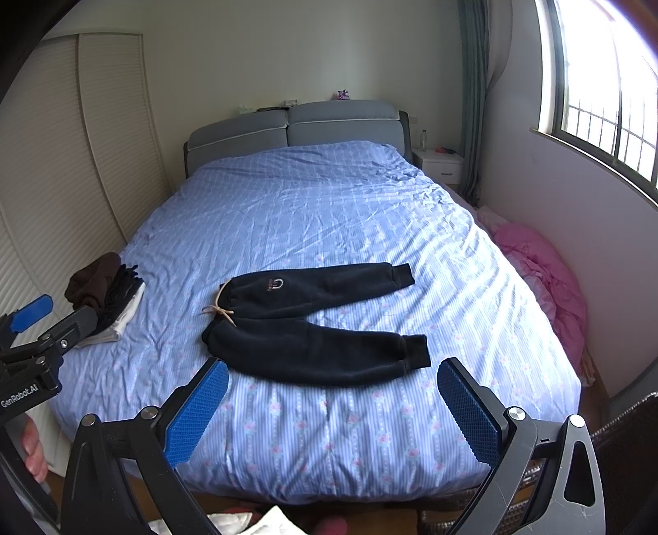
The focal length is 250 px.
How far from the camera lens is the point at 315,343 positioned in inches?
20.72

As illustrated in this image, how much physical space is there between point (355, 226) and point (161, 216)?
1.125 m

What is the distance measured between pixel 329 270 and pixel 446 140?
2229 mm

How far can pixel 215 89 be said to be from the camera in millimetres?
1674

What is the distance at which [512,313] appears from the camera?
532mm

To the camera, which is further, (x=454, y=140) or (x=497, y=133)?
(x=454, y=140)

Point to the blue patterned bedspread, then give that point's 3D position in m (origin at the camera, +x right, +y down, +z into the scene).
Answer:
(329, 206), at (0.002, -0.259, 1.044)

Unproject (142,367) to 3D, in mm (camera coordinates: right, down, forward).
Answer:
(-492, 255, 486)

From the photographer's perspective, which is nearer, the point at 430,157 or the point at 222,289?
the point at 222,289

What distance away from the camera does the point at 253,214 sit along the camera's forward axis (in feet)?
3.446

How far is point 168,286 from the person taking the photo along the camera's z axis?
0.725 meters

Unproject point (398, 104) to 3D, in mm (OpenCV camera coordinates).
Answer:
(626, -1506, 1885)

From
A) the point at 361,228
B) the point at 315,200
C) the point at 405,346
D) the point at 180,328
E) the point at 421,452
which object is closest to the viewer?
the point at 421,452

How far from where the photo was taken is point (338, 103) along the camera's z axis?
67.67 inches

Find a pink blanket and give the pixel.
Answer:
[547, 272]

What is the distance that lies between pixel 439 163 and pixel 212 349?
87.72 inches

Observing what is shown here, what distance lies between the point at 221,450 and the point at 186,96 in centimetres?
262.0

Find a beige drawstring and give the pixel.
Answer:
[220,311]

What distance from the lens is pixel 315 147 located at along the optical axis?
162.0cm

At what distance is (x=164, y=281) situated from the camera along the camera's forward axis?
74.8cm
